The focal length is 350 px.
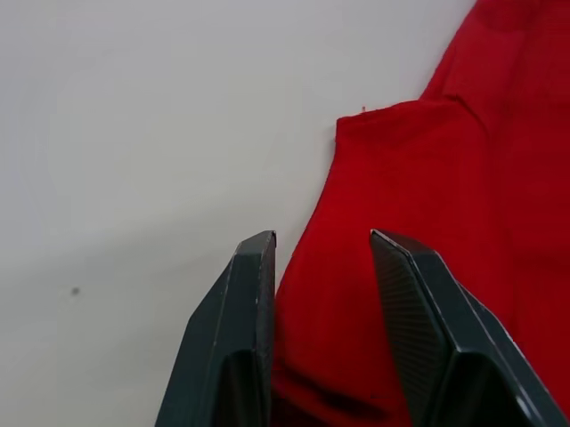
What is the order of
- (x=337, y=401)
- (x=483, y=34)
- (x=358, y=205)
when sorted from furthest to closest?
(x=483, y=34), (x=358, y=205), (x=337, y=401)

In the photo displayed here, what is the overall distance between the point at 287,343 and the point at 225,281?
1.06 inches

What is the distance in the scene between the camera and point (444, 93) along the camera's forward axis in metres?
0.145

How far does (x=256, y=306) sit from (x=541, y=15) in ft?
0.688

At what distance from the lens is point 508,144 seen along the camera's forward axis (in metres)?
0.136

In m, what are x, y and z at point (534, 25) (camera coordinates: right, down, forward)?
(0.122, -0.092, 0.170)

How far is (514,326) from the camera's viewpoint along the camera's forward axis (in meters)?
0.098

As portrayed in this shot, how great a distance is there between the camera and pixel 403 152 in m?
0.131

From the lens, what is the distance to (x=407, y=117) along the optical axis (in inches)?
5.30

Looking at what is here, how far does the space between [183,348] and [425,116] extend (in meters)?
0.121

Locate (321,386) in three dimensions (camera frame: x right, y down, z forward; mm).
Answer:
(8, 40, 80)

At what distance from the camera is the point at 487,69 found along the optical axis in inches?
6.01

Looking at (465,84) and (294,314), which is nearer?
(294,314)

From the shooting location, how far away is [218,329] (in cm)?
6.1

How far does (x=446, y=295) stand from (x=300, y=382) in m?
0.040

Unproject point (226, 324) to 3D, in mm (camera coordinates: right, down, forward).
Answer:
(-10, 20, 62)

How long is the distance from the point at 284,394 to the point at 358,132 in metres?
0.094

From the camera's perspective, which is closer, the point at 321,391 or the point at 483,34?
the point at 321,391

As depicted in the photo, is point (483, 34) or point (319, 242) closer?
point (319, 242)

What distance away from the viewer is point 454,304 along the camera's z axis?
6.3 centimetres

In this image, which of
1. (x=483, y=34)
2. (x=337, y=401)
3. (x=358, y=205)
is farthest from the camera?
(x=483, y=34)

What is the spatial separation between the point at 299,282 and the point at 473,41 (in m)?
0.146

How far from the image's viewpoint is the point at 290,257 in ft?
0.356
